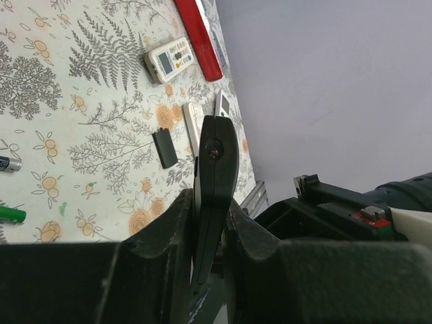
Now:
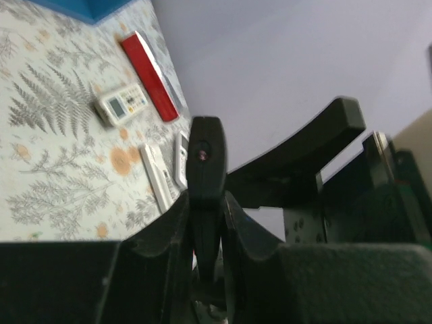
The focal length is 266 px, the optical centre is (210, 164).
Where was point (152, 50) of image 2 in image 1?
[202, 1]
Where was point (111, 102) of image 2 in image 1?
[161, 57]
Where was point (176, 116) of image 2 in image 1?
[220, 76]
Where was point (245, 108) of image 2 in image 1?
[290, 71]
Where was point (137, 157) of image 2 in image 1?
[180, 115]
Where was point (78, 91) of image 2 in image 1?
[129, 43]
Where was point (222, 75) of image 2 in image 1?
[270, 33]
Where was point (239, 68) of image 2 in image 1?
[289, 26]
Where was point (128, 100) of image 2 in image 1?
[176, 56]
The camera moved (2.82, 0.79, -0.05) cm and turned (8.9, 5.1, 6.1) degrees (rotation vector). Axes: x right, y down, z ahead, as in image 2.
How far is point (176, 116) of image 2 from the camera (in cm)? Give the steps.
Match in image 1: (220, 76)
Lens distortion: small
Corrected for the turn = (220, 76) rotated by (-8.9, -5.1, -6.1) degrees = (189, 120)
Shift in x = 189 - 176 = 13 px
Pixels from centre = 189 - 210 = -21 px
Depth = (focal length × move right - pixels from centre × move ahead) / shift = (266 × 2.82 - (-21) × (-0.05)) / 13 = (750.12 - 1.05) / 13 = 749.07 / 13 = 57.6 cm
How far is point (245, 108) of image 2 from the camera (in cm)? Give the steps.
Match in image 1: (290, 71)
Lens distortion: small
Corrected for the turn = (290, 71) rotated by (-8.9, -5.1, -6.1) degrees = (255, 111)
Shift in x = 255 - 245 = 10 px
Pixels from centre = 255 - 210 = 45 px
Depth = (focal length × move right - pixels from centre × move ahead) / shift = (266 × 2.82 - 45 × (-0.05)) / 10 = (750.12 - (-2.25)) / 10 = 752.37 / 10 = 75.2 cm
